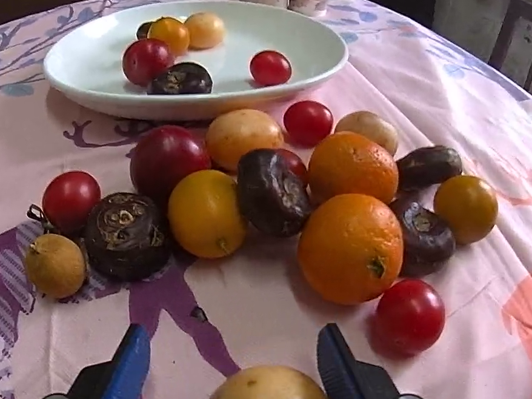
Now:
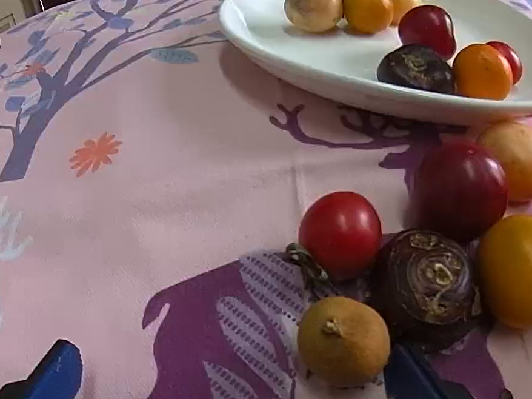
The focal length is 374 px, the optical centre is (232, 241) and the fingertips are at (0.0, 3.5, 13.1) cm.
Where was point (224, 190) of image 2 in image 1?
[18, 183]
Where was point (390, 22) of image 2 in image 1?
[187, 47]
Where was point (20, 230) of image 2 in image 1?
out of view
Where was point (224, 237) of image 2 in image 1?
[12, 213]
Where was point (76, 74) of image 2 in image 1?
out of view
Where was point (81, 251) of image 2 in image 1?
out of view
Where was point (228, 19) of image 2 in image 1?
[49, 59]
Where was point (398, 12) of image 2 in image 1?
[196, 38]
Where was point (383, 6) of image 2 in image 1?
[179, 36]
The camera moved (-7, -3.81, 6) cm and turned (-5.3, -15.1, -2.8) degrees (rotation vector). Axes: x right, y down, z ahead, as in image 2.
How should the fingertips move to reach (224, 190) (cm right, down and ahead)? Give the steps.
Match in image 1: (18, 183)
Lens distortion: too large to triangulate
Depth ≈ 16.5 cm
Right of the camera = (x − centre x) × depth ÷ focal length = (224 − 232) × 16.5 ÷ 374 = -0.4 cm
Down from the camera = (y − centre y) × depth ÷ focal length = (190 − 241) × 16.5 ÷ 374 = -2.2 cm
Offset = (right, down, depth) − fingertips = (-0.4, -2.2, 16.5) − (0.0, 3.5, 13.1) = (-0.4, -5.7, 3.4) cm
Would closing now pinch that exact spot? no
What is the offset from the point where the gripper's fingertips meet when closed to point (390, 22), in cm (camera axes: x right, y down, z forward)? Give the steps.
Match in image 1: (187, 47)
Lens distortion: too large to triangulate
Depth ≈ 22.0 cm
Right of the camera ≈ 11.5 cm
Down from the camera ≈ -15.9 cm
Offset = (right, down, depth) − fingertips = (11.5, -15.9, 22.0) − (0.0, 3.5, 13.1) = (11.5, -19.4, 8.9) cm
Would closing now pinch that exact spot? no
